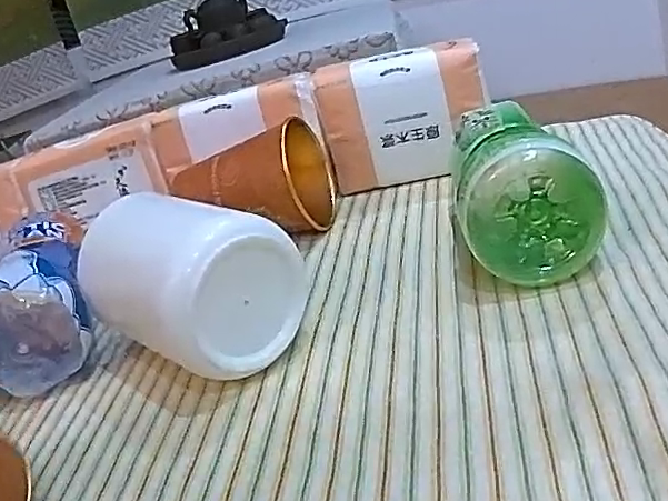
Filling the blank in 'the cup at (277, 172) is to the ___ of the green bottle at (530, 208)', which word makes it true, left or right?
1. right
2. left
2.
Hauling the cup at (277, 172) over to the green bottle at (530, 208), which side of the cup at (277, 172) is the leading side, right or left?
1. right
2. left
1.
